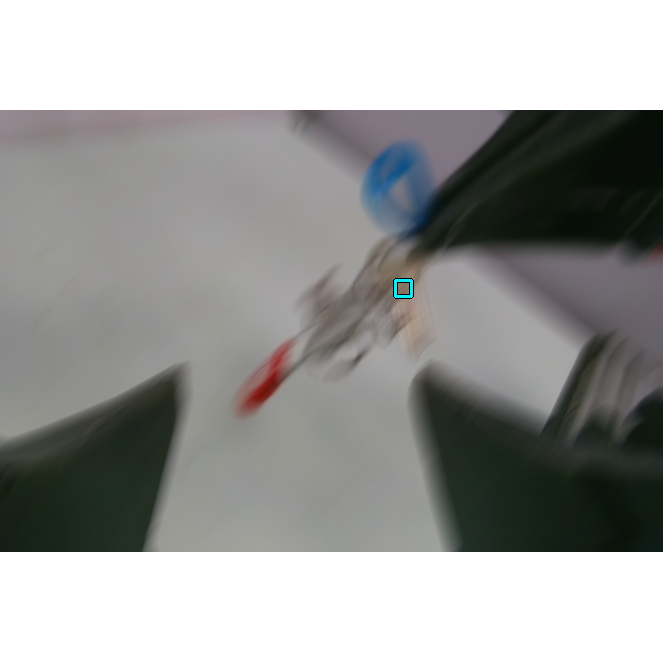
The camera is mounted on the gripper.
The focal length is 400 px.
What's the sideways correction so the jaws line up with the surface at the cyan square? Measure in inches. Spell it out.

right by two inches

